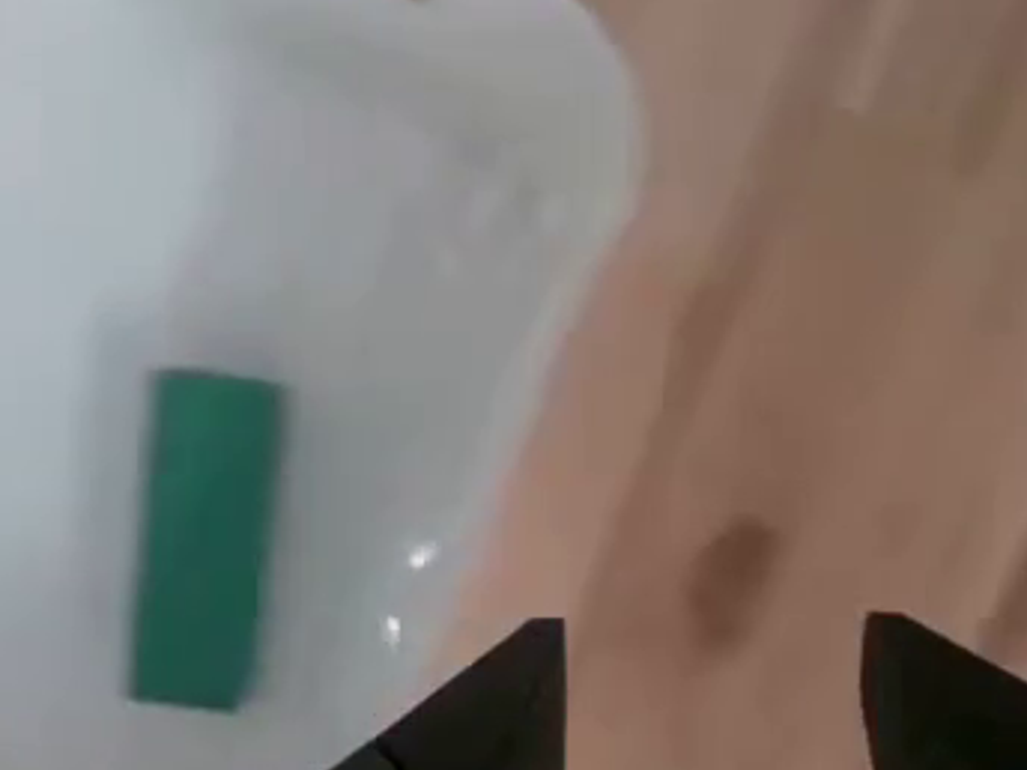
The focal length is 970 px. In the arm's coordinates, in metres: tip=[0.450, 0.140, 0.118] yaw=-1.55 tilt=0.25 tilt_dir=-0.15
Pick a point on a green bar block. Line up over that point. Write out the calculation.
Green bar block: pixel (213, 410)
Spot straight below the gripper: (657, 513)
Gap right in the image: about -0.100 m
Gap up in the image: about 0.024 m
Image right, in the arm's axes = (cos(yaw), sin(yaw)) = (cos(-1.55), sin(-1.55)) = (0.021, -1.000)
Image up, in the arm's axes = (-sin(yaw), cos(yaw)) = (1.000, 0.021)
Move = gap right * image right + gap up * image up = -0.100 * (0.021, -1.000) + 0.024 * (1.000, 0.021) = (0.022, 0.101) m
Goal = tip + move = (0.450, 0.140) + (0.022, 0.101) = (0.472, 0.241) m
Distance to move = sqrt(0.022^2 + 0.101^2) = 0.103 m
Lined up already (within 0.02 m)? 0.103 >= 0.02, so no
